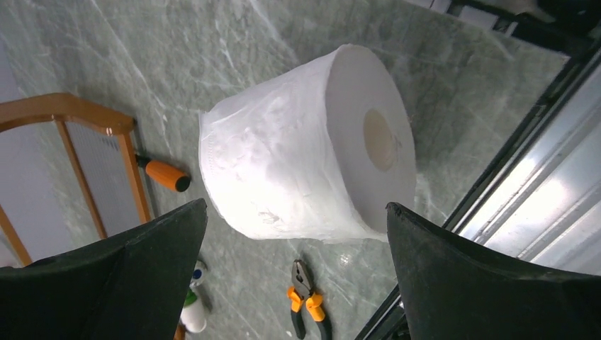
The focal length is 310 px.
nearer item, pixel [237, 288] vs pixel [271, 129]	Pixel [271, 129].
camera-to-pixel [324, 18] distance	22.0 cm.
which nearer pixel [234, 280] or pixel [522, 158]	Pixel [522, 158].
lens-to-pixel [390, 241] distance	14.0 cm.
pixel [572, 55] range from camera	16.2 cm.
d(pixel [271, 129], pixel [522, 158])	16.1 cm.
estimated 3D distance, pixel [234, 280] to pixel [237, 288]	1.5 cm.
